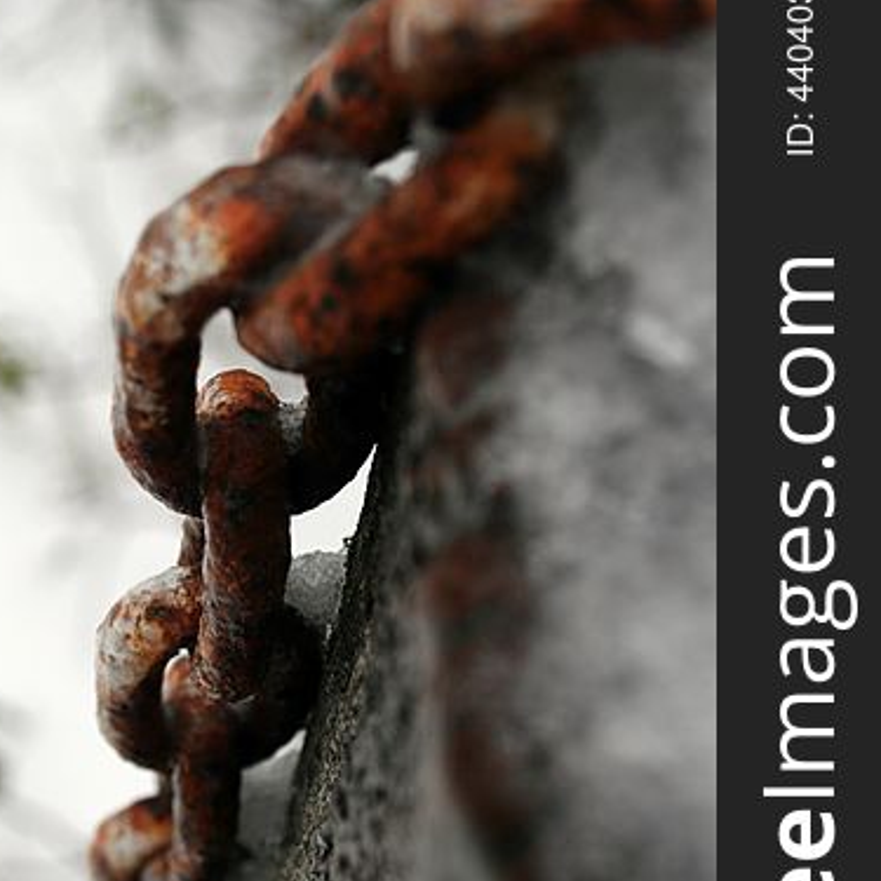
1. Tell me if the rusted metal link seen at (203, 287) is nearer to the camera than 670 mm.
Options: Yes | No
Yes
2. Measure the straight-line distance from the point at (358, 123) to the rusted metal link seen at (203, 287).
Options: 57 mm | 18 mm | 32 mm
32 mm
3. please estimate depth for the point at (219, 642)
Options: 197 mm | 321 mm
321 mm
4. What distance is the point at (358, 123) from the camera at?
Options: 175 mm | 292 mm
292 mm
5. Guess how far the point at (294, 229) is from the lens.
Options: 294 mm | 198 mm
294 mm
